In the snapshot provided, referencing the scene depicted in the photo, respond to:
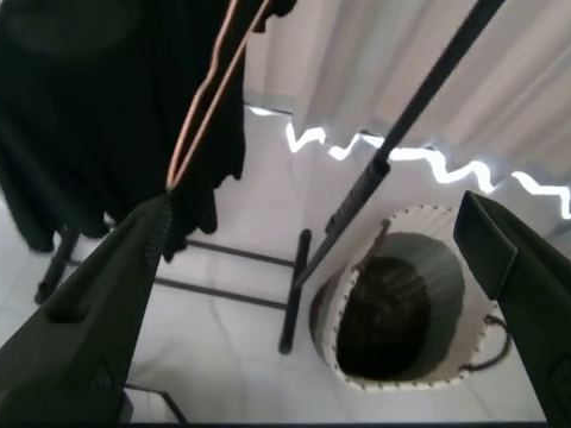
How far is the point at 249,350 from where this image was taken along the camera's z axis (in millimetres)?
1116

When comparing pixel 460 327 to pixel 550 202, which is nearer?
pixel 460 327

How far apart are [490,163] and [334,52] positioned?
76.4 cm

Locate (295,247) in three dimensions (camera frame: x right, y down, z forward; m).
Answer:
(0.033, 0.111, 1.264)

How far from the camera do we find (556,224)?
1.486 m

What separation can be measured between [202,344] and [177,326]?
0.293 ft

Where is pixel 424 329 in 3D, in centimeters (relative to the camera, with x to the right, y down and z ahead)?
(39.0, 32.7, 107.9)

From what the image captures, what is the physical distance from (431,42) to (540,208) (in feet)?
2.945

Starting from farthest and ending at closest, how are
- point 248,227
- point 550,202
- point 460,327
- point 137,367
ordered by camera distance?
1. point 550,202
2. point 248,227
3. point 137,367
4. point 460,327

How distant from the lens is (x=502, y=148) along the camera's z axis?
134.4 centimetres

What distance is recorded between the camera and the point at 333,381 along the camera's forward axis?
1.113 m

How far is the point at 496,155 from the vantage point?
138.1cm

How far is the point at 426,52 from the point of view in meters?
1.051

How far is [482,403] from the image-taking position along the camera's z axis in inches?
45.39

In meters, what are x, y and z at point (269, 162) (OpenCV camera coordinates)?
(-0.057, -0.184, 1.372)

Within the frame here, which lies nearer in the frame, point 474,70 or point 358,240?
point 474,70

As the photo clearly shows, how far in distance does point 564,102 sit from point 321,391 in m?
1.092

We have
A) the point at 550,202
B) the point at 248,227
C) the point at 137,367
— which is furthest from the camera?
the point at 550,202

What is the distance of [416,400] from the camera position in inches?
44.40

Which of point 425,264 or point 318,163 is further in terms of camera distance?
point 318,163

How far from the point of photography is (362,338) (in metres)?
1.164

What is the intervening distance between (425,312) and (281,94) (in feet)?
2.739

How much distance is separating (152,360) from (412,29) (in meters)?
1.126
